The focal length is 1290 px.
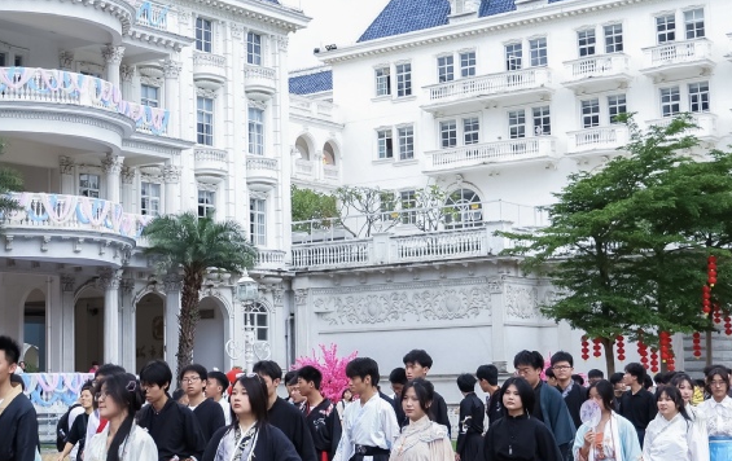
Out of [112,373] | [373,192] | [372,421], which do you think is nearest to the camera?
[112,373]

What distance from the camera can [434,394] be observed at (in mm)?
9675

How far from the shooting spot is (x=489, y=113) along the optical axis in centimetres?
5037

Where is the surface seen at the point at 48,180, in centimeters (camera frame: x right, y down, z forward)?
(-836, -132, 3348)

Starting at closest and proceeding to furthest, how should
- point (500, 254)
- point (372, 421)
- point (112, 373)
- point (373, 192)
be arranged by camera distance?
point (112, 373) → point (372, 421) → point (500, 254) → point (373, 192)

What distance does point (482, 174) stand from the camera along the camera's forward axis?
50.1 metres

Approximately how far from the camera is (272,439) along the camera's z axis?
801cm

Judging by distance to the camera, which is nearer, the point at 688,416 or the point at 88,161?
the point at 688,416

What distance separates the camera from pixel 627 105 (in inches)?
1873

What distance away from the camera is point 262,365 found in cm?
1089

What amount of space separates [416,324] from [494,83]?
15.3m

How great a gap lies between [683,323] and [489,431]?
65.1 feet

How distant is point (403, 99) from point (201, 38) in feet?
51.1

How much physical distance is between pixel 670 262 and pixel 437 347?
8.97 m

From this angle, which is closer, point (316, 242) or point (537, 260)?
point (537, 260)

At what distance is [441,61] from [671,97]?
31.3 feet

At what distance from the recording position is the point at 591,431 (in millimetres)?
11213

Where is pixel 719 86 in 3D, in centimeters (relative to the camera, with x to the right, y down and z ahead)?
(1219, -500, 4610)

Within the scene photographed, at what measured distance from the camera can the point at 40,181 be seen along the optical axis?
33337 mm

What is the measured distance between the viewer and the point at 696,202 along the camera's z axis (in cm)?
2853

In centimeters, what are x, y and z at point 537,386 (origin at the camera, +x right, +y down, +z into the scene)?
(152, 139, 1171)

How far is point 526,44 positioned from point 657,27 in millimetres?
5018
